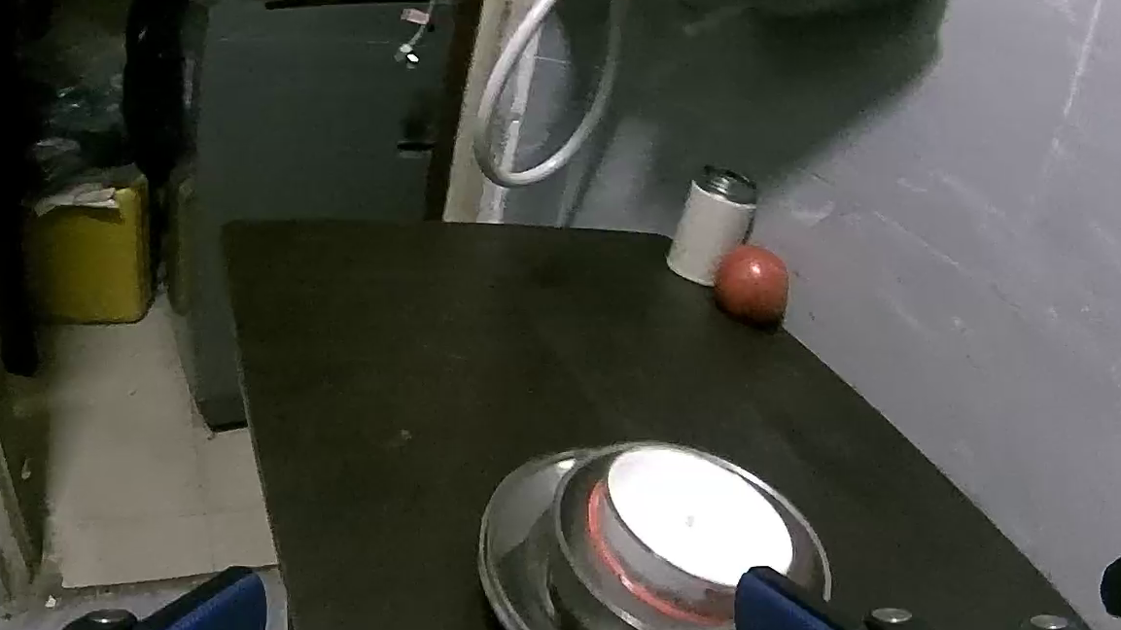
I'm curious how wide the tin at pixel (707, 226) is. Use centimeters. Just about 6.8cm.
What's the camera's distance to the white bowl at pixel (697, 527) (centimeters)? I'd say 28.7cm.
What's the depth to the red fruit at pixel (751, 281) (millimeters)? Approximately 618mm.
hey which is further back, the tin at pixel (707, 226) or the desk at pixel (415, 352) That's the tin.
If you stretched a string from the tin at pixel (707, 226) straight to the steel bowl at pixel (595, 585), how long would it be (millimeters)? Around 491mm.
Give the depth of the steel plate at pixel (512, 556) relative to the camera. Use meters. 0.314m, roughly.
